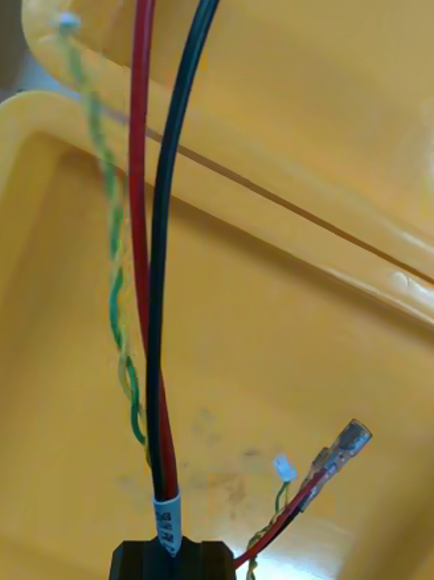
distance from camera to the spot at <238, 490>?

approximately 306 millimeters

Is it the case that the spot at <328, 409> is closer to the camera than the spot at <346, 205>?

no

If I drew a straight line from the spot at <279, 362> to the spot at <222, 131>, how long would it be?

approximately 139 millimeters

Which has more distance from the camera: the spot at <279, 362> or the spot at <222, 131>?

the spot at <279, 362>

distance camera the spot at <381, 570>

approximately 331 millimeters

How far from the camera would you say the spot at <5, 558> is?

approximately 302 millimeters

